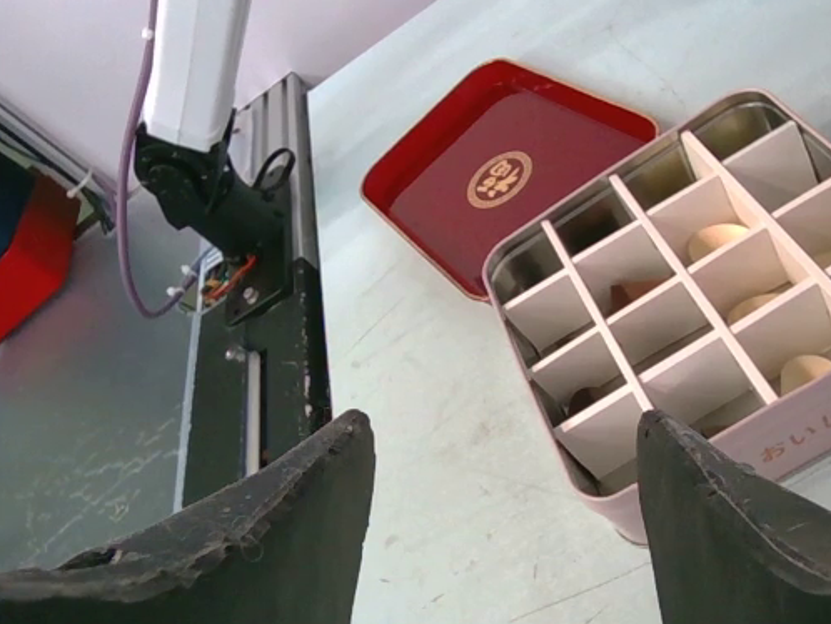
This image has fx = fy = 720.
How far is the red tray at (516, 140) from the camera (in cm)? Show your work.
Actual size ≈ 16.8 cm
Opposite edges: (415, 245), (576, 90)
Size in the image = √((576 − 415)² + (245 − 90)²) = 223 px
Distance from the camera = focal length × actual size / size in the image = 720 × 16.8 / 223 = 54.2 cm
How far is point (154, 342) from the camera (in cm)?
68.5
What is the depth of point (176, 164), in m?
0.567
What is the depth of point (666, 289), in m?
0.344
